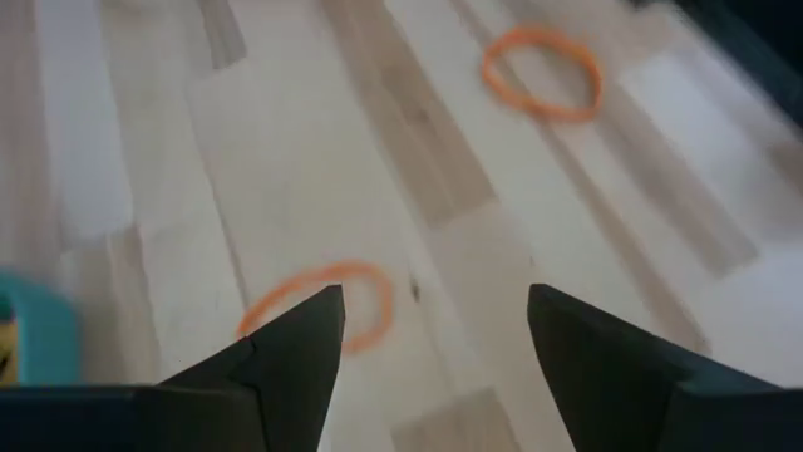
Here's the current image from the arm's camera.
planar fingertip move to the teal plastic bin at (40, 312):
Left by 0.17m, down by 0.04m.
